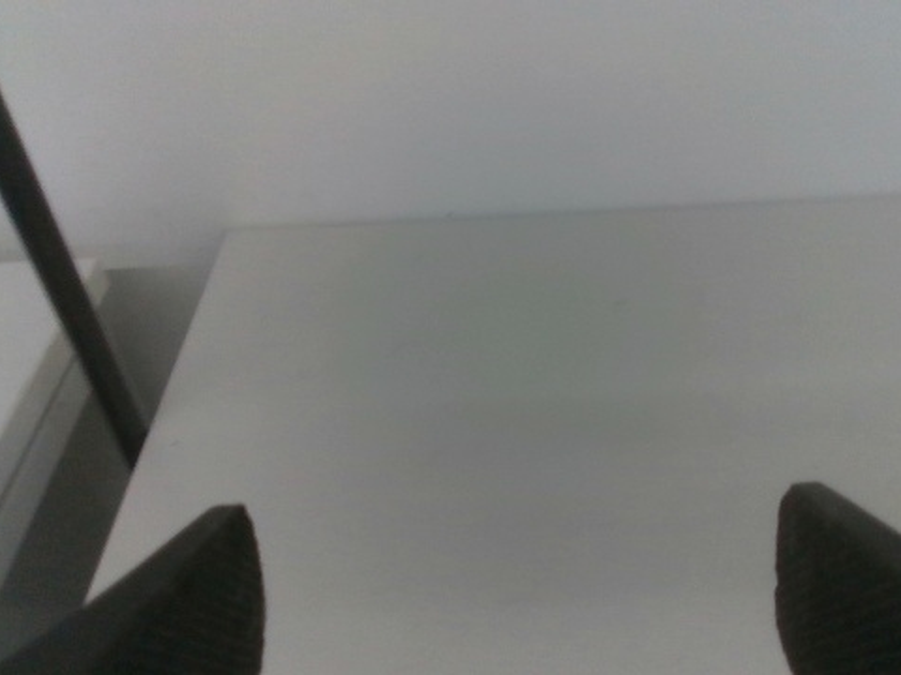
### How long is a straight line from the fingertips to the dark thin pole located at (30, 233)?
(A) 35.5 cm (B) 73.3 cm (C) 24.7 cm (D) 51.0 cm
(A) 35.5 cm

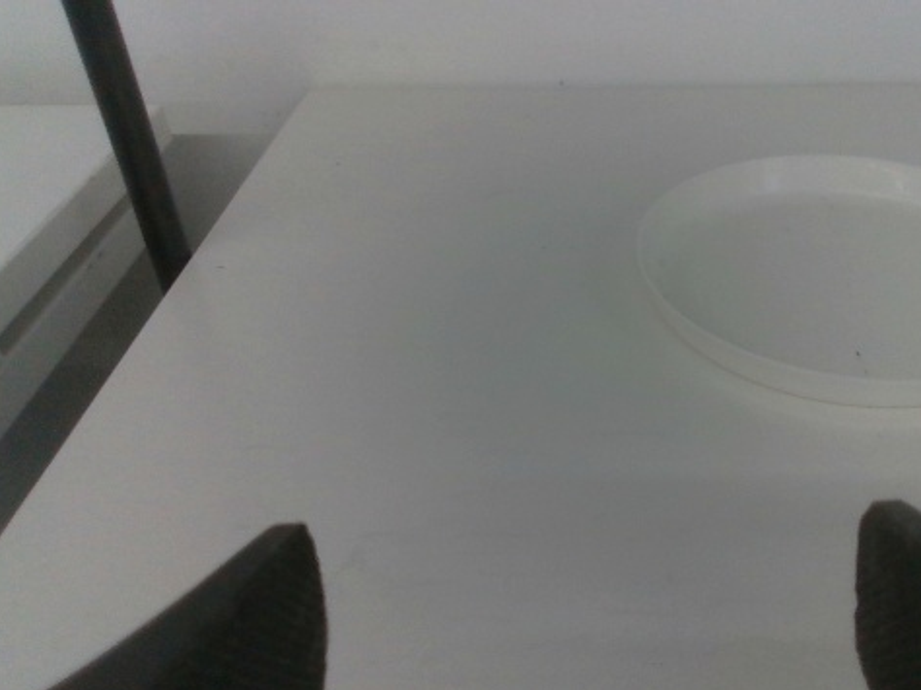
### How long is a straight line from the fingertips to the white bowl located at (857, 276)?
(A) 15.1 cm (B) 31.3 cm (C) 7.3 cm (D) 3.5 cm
(B) 31.3 cm

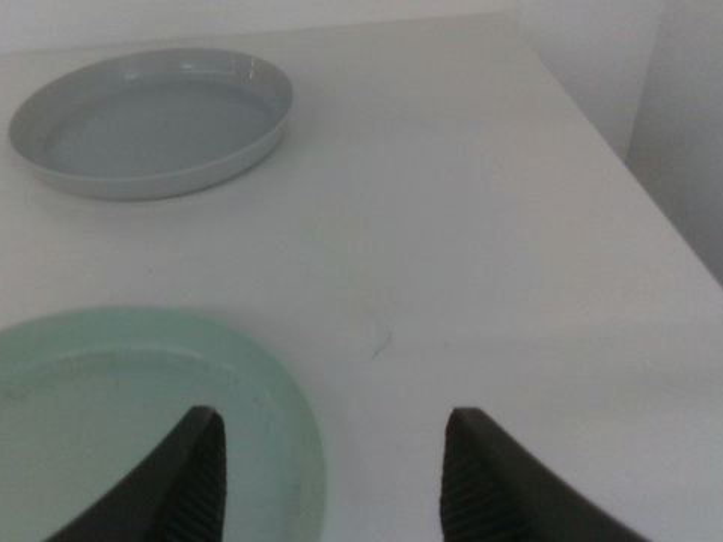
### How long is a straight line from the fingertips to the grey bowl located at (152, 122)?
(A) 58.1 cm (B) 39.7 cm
(B) 39.7 cm

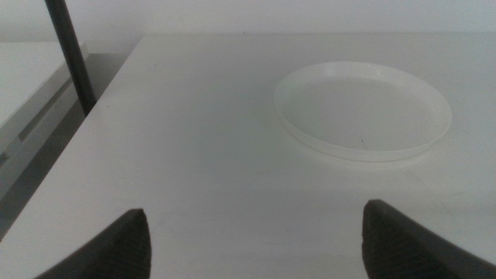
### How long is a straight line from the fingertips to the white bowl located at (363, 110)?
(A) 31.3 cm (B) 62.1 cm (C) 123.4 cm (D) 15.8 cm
(A) 31.3 cm

